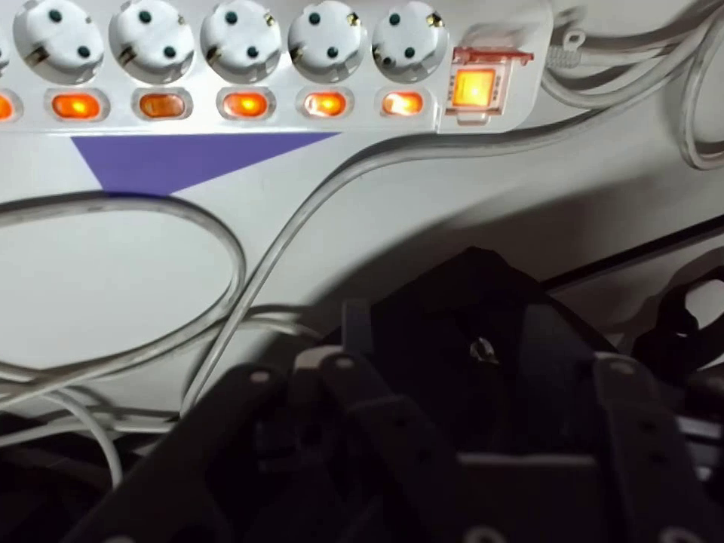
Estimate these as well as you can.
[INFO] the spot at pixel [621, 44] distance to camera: 0.338 m.
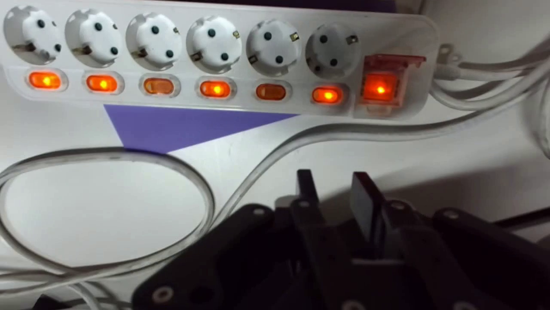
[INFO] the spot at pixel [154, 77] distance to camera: 0.233 m.
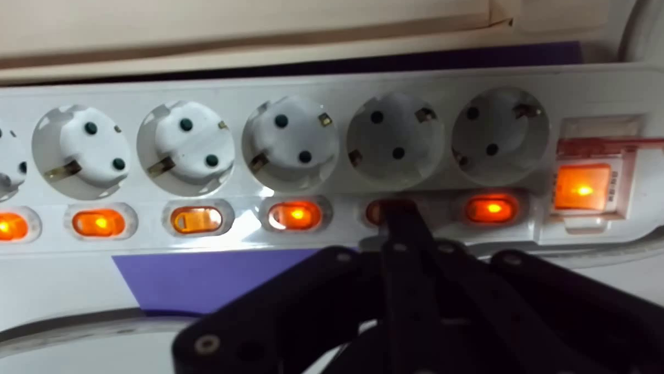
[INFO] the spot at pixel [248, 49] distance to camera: 0.174 m.
